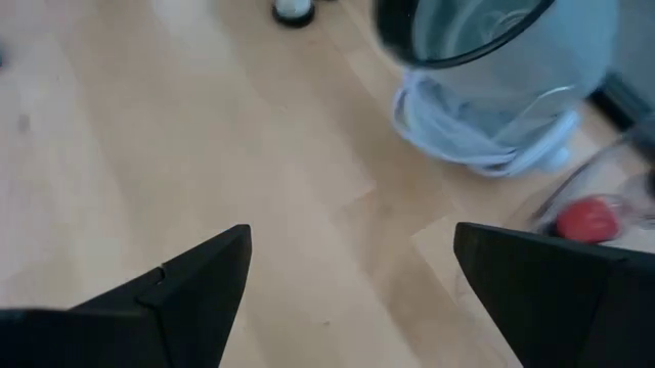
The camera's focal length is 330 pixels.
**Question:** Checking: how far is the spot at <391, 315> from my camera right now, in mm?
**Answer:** About 251 millimetres.

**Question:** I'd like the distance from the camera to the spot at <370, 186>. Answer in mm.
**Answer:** About 288 millimetres.

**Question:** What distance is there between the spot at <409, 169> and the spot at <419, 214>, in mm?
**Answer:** About 41 millimetres.

